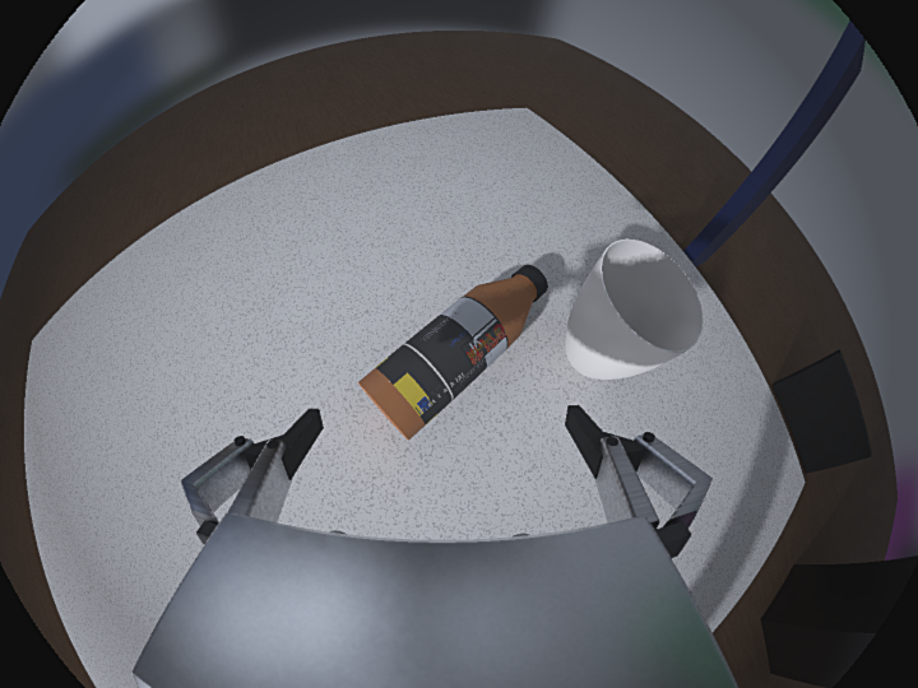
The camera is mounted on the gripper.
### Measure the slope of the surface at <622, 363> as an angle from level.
Approximately 86 degrees.

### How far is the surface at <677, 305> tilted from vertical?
Approximately 2 degrees.

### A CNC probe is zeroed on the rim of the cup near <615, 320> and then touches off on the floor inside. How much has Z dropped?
Approximately 9.5 cm.

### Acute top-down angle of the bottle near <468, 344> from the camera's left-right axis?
Approximately 45 degrees.

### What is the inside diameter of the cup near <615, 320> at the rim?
Approximately 8.5 cm.

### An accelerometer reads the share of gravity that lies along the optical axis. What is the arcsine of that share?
Approximately 66 degrees.

